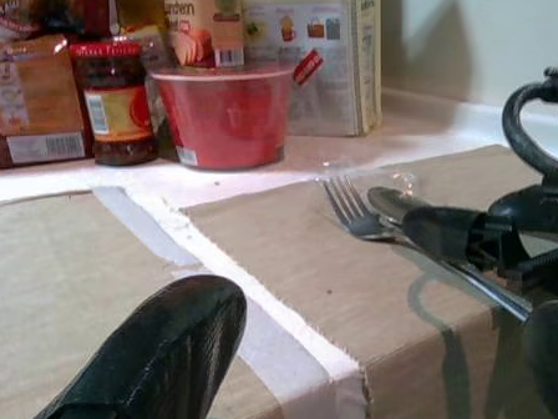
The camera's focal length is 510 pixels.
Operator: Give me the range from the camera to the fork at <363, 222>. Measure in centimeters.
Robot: Seen from the camera, the fork at <363, 222> lies at a depth of 33.2 centimeters.
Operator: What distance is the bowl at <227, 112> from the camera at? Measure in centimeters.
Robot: The camera is separated from the bowl at <227, 112> by 44.0 centimeters.
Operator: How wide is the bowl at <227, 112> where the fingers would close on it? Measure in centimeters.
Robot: The bowl at <227, 112> has a width of 10.8 centimeters.
